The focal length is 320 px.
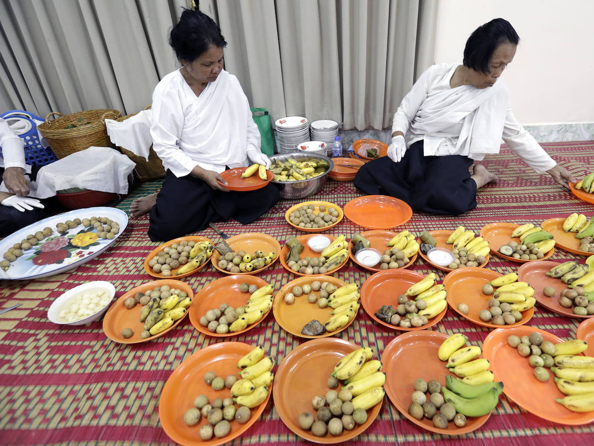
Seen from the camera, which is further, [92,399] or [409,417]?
[92,399]

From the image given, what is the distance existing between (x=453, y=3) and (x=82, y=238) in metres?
4.57

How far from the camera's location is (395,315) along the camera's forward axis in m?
1.77

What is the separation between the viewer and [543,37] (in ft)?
12.1

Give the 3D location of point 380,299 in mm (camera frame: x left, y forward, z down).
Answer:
(-526, 1975, 480)

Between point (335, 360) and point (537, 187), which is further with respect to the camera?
point (537, 187)

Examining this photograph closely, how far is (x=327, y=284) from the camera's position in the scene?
2.02 m

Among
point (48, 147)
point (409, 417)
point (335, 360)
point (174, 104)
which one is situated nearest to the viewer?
point (409, 417)

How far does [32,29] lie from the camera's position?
389cm

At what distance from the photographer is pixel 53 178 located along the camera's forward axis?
3108 millimetres

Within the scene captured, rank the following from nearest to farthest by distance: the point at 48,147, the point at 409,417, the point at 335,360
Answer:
the point at 409,417, the point at 335,360, the point at 48,147

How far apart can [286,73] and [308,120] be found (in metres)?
0.62

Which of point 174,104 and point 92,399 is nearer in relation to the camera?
point 92,399

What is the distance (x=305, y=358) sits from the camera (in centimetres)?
163

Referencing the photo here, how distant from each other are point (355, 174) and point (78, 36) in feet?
12.0

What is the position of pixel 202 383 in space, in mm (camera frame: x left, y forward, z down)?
(470, 1593, 799)

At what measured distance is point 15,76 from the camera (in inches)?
161

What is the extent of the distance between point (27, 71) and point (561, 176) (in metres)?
6.18

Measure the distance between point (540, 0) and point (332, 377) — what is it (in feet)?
15.2

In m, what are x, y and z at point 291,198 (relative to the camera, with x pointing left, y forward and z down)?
(0.06, 3.31, -0.25)

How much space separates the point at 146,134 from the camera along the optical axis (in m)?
3.66

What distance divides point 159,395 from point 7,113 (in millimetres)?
3890

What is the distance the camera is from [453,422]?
1.32 meters
